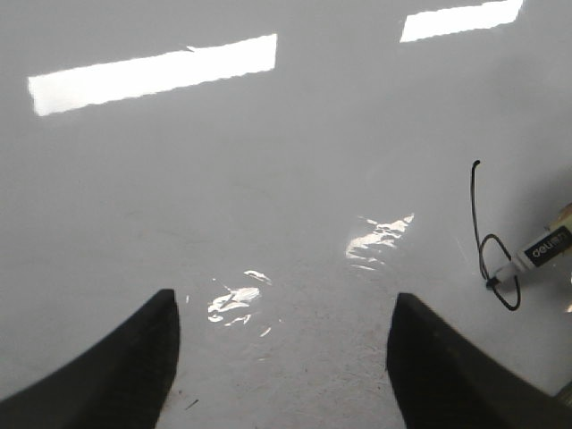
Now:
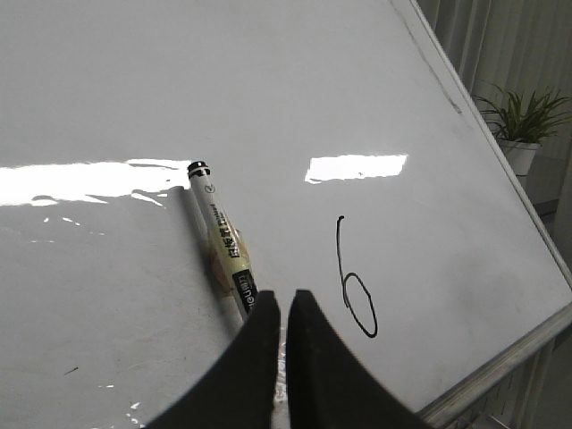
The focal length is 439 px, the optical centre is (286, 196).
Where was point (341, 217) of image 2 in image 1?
[477, 162]
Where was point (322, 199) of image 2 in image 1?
[451, 143]
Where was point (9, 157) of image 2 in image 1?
[90, 168]
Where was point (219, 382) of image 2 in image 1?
on the gripper
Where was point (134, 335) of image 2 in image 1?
[254, 354]
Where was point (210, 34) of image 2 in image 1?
out of view
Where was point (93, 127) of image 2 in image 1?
[175, 106]
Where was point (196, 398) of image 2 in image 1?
on the gripper
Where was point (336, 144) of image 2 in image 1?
[468, 59]
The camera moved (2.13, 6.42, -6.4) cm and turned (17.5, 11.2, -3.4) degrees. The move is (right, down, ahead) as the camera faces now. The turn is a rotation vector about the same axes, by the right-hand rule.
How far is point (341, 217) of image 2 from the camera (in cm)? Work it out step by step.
In image 1: (477, 162)
Lens distortion: small
Without the rotation = (477, 162) rotated by (-17.5, -11.2, 3.4) degrees = (383, 305)
Shift in y = 305 − 217 = 88 px
Pixels from centre = 305 − 196 = 109 px
Depth = (focal length × move down − pixels from centre × move ahead) / shift = (439 × 6.42 − 109 × (-6.4)) / 88 = (2818.38 − (-697.6)) / 88 = 3515.98 / 88 = 40.0 cm
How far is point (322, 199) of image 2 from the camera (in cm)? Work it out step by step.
In image 1: (451, 143)
Lens distortion: small
Without the rotation = (451, 143) rotated by (-17.5, -11.2, 3.4) degrees = (358, 285)
Shift in y = 285 − 199 = 86 px
Pixels from centre = 285 − 196 = 89 px
Depth = (focal length × move down − pixels from centre × move ahead) / shift = (439 × 6.42 − 89 × (-6.4)) / 86 = (2818.38 − (-569.6)) / 86 = 3387.98 / 86 = 39.4 cm
